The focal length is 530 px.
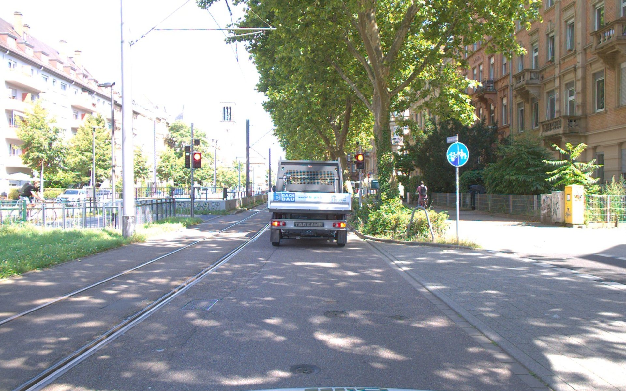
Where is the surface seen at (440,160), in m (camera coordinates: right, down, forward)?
(8.18, -2.03, 35.07)

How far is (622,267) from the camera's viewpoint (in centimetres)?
973

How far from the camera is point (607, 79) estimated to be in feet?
87.1

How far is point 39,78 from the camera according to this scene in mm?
62623

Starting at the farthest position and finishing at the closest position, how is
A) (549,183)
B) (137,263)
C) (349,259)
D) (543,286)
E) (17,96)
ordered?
1. (17,96)
2. (549,183)
3. (349,259)
4. (137,263)
5. (543,286)

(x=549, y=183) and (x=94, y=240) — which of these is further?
(x=549, y=183)

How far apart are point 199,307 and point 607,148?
2591cm

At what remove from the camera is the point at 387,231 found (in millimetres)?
15799

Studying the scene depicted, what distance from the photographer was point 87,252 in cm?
1164

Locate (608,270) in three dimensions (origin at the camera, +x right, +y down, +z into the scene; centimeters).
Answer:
(515, 133, 934)

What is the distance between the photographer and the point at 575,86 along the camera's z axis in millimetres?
29259

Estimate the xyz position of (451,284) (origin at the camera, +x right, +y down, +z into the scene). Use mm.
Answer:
(2112, 1404, 8356)

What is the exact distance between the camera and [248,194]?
43.7m

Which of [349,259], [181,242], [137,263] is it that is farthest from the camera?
[181,242]

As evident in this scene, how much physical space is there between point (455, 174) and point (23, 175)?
140ft

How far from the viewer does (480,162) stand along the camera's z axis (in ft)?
121

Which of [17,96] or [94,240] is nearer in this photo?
[94,240]

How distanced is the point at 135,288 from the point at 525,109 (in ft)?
111

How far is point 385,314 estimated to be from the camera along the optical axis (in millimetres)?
6508

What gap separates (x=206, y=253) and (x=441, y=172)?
25467 millimetres

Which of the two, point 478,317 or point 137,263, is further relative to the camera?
point 137,263

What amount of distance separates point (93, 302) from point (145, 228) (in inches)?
437

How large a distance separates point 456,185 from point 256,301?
27583 mm
